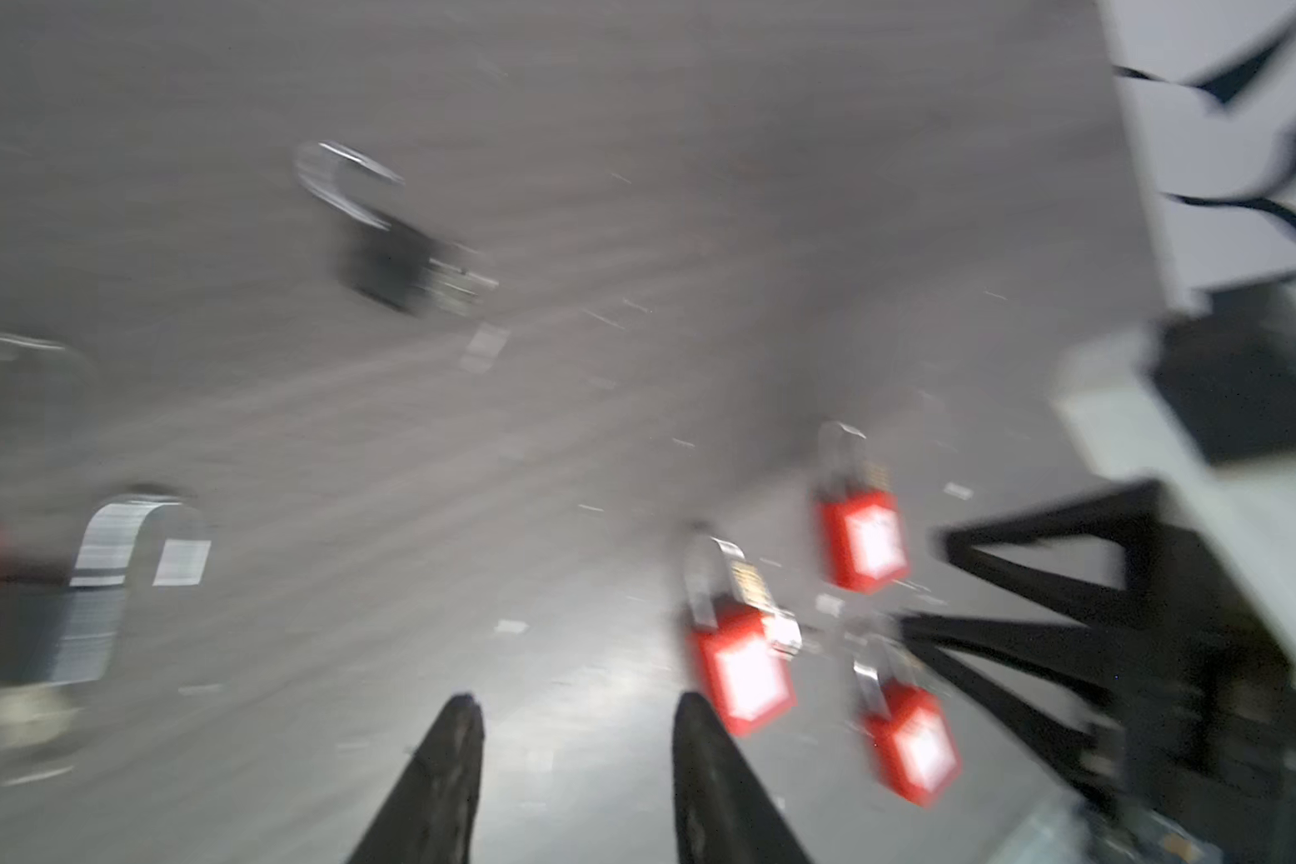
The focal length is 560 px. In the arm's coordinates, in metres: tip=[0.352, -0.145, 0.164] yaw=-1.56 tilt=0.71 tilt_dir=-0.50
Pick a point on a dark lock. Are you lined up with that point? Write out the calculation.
Dark lock: at (54, 617)
Where the gripper would land if lowered straight down: (425, 591)
Gap right in the picture ≈ -0.118 m
Gap up in the picture ≈ 0.002 m
Picture right, in the arm's axes = (cos(yaw), sin(yaw)) = (cos(-1.56), sin(-1.56)) = (0.011, -1.000)
Picture up, in the arm's axes = (-sin(yaw), cos(yaw)) = (1.000, 0.011)
Move = gap right × picture right + gap up × picture up = -0.118 × (0.011, -1.000) + 0.002 × (1.000, 0.011) = (0.001, 0.118) m
New position = tip + move = (0.352, -0.145) + (0.001, 0.118) = (0.353, -0.027) m
Distance to move = √(0.001² + 0.118²) = 0.118 m
Lined up (within 0.02 m)? 0.118 ≥ 0.02, so no
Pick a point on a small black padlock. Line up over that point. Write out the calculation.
Small black padlock: at (396, 252)
Where the gripper would land if lowered straight down: (425, 591)
Gap right in the picture ≈ -0.019 m
Gap up in the picture ≈ 0.129 m
Picture right, in the arm's axes = (cos(yaw), sin(yaw)) = (cos(-1.56), sin(-1.56)) = (0.011, -1.000)
Picture up, in the arm's axes = (-sin(yaw), cos(yaw)) = (1.000, 0.011)
Move = gap right × picture right + gap up × picture up = -0.019 × (0.011, -1.000) + 0.129 × (1.000, 0.011) = (0.129, 0.020) m
New position = tip + move = (0.352, -0.145) + (0.129, 0.020) = (0.481, -0.125) m
Distance to move = √(0.129² + 0.020²) = 0.131 m
Lined up before moving (within 0.02 m)? 0.131 ≥ 0.02, so no
